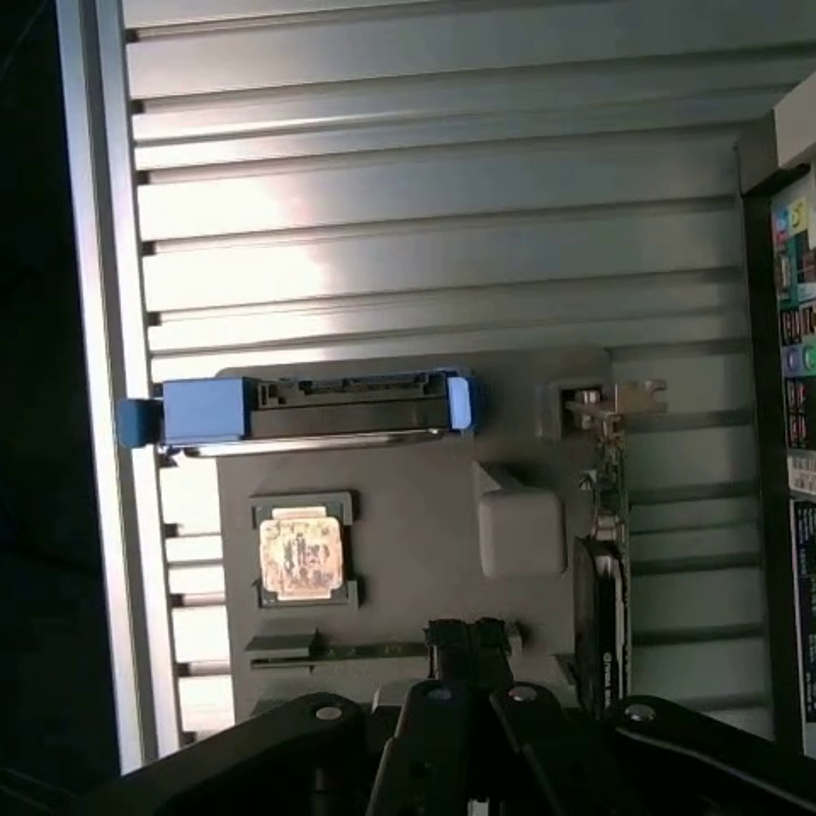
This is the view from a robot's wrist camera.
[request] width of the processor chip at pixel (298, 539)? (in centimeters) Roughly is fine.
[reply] I'd estimate 4 centimeters.
